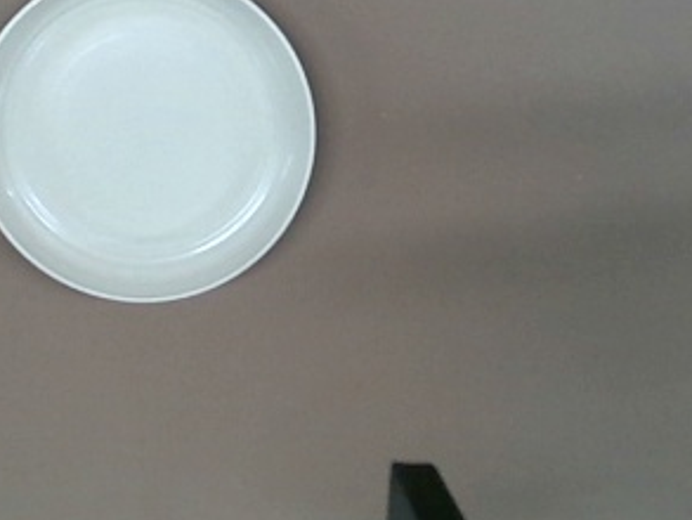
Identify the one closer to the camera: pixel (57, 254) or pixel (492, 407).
pixel (57, 254)

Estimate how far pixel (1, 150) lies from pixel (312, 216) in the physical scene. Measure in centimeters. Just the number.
19.1

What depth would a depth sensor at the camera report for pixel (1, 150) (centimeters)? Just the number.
50.5

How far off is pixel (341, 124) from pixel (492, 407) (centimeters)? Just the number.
21.1

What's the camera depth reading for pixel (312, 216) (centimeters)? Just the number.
56.3

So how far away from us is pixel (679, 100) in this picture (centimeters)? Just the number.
57.5

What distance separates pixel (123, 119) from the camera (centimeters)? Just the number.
52.0

